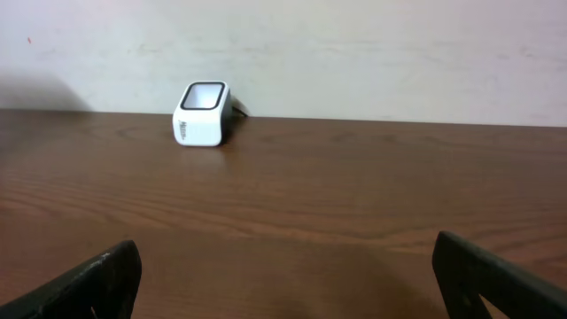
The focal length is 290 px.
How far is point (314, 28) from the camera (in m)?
0.514
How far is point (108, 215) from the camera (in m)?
0.366
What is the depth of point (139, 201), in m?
0.389
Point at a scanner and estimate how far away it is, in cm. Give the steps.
Pixel: (203, 114)
Opposite edges: (174, 113), (231, 113)
Span in the image = 231 - 174 = 57 px
Physical span ≈ 10.3 cm
Depth = focal length · physical span / span in the image = 290 · 10.3 / 57 = 52.4 cm
